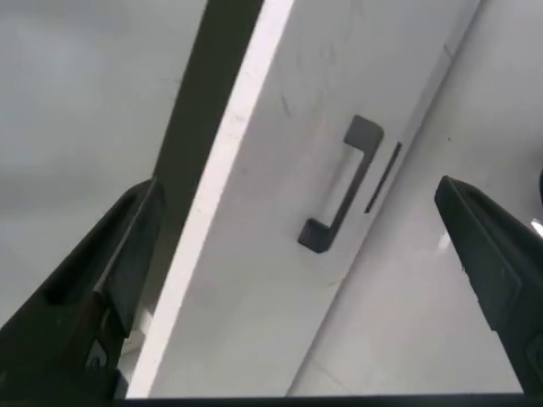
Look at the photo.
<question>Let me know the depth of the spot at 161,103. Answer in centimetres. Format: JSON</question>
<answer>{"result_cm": 19.6}</answer>
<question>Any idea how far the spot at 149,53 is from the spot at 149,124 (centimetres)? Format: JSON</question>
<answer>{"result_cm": 3.6}</answer>
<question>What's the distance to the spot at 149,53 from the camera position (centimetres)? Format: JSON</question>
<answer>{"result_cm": 17.9}</answer>
